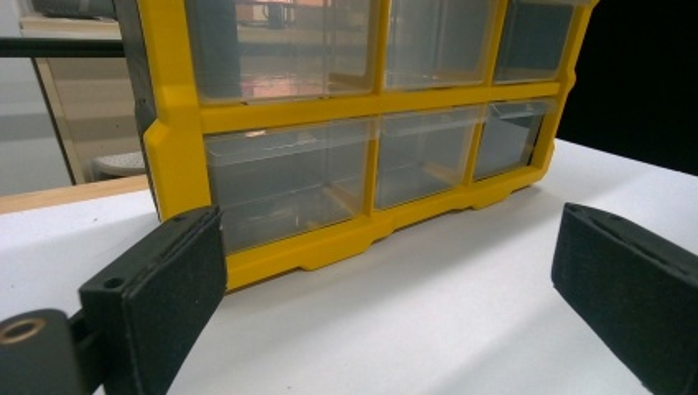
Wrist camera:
Check if point column 550, row 223 is closer to camera than point column 362, row 351.
Answer:
no
What's the range from the camera to point column 335, row 145? Report lengths in inches.
Answer:
The camera is 8.9 inches from point column 335, row 145.
For this image, determine the depth of point column 672, row 285. Report lengths in inches.
Answer:
About 2.5 inches from the camera.
Distance of point column 275, row 255 from the lens? Report lengths in inches.
Answer:
Close to 9.3 inches.
